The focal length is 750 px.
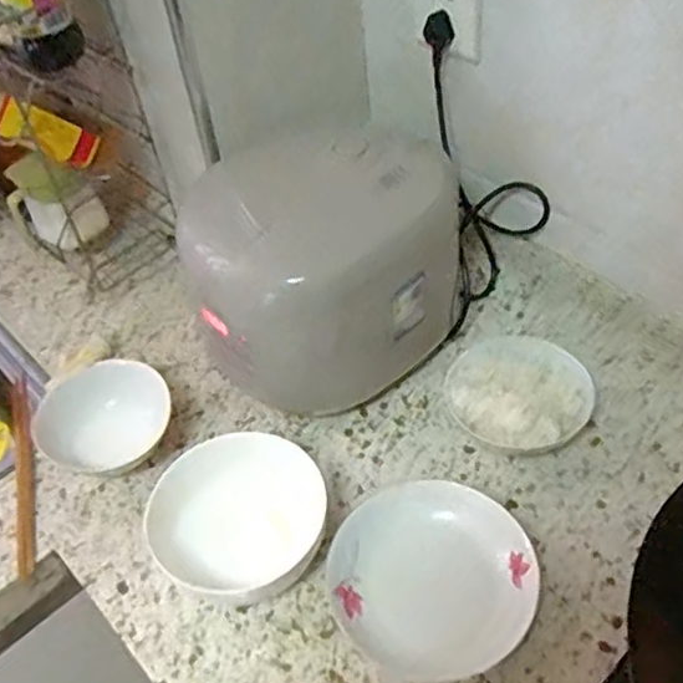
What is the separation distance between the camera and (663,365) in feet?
2.57

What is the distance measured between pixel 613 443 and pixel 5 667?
0.88 metres

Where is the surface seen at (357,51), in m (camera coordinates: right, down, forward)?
(0.019, -0.345, 0.884)

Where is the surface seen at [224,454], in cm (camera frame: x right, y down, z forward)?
(-10.7, 10.3, 68.1)

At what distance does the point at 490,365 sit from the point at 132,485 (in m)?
0.37

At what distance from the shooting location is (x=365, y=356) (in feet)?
2.40

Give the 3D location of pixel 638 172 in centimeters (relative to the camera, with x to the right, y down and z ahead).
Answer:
(28.1, -16.0, 70.2)

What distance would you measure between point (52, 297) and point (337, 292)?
0.44 metres

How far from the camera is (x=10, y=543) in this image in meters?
0.71

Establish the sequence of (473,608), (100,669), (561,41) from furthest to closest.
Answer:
(100,669) → (561,41) → (473,608)

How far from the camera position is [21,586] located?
68.6 cm

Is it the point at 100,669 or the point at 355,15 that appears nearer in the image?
the point at 355,15

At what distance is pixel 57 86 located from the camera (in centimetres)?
75.5

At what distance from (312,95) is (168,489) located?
0.49 m

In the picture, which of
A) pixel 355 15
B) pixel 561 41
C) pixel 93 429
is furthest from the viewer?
pixel 355 15

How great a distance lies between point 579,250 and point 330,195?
0.977 ft

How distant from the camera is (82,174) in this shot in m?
0.86

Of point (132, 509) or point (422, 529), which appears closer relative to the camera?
point (422, 529)

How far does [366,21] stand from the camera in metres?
0.86

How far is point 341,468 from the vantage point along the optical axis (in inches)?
28.89

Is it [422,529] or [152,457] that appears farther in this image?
[152,457]

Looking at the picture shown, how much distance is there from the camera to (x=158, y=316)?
0.89 metres

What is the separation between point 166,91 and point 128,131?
0.241ft
